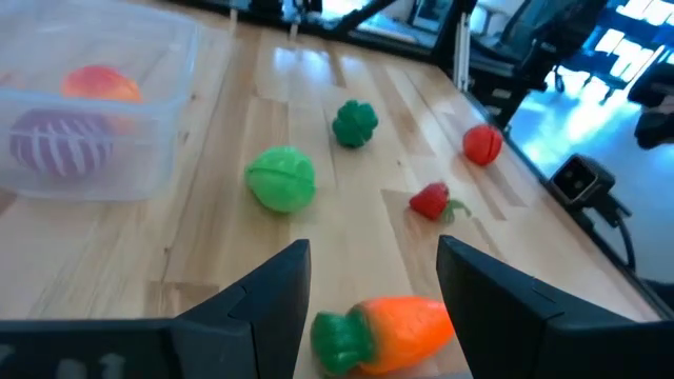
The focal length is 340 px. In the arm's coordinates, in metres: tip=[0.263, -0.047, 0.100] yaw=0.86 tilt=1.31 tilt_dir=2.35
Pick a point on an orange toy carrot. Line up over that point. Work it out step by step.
Orange toy carrot: at (390, 332)
Where the gripper would land: below the image
Offset right in the image ≈ 0.037 m
Offset up in the image ≈ 0.024 m
Image right, in the arm's axes = (cos(yaw), sin(yaw)) = (cos(0.86), sin(0.86)) = (0.652, 0.758)
Image up, in the arm's axes = (-sin(yaw), cos(yaw)) = (-0.758, 0.652)
Move = offset right · image right + offset up · image up = 0.037 · (0.652, 0.758) + 0.024 · (-0.758, 0.652) = (0.006, 0.044) m
New position = tip + move = (0.263, -0.047) + (0.006, 0.044) = (0.269, -0.003) m
Length of the move = √(0.006² + 0.044²) = 0.044 m
Lined up already (within 0.02 m)? 0.044 ≥ 0.02, so no
